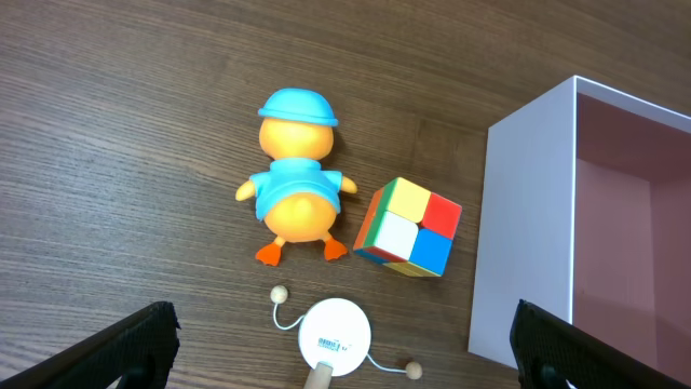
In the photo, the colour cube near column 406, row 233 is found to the right of the gripper.
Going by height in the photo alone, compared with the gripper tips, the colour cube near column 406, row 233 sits higher.
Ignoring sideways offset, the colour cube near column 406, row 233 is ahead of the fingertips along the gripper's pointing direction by 11.7 centimetres.
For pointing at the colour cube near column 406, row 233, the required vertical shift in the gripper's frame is down.
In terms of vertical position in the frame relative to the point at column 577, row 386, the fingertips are further up.
